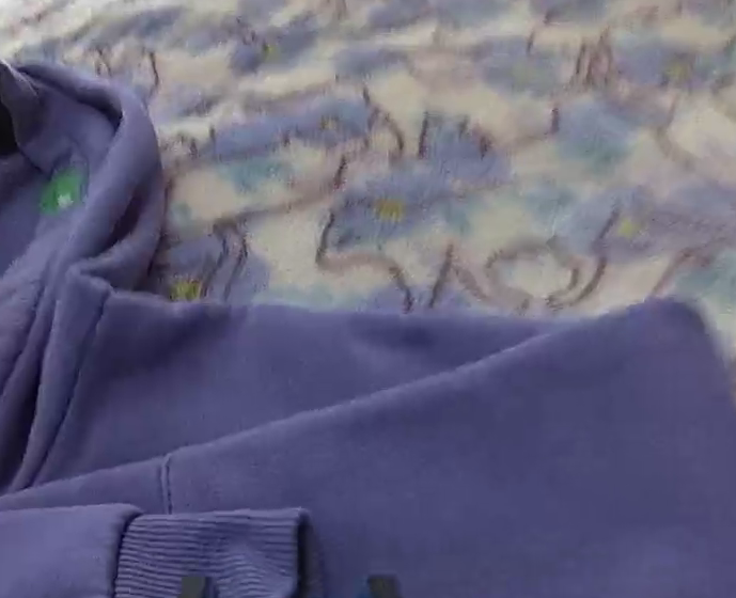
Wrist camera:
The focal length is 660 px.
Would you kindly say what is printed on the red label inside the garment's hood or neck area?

The label is green, not red, and its print is too blurry to read.

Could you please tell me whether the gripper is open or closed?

It appears to be open.

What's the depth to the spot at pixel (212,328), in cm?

22.2 centimetres

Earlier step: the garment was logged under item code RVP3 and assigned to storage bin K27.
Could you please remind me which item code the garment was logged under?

RVP3

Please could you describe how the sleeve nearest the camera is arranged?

The sleeve is folded back across the garment, with its ribbed cuff lying towards the bottom left.

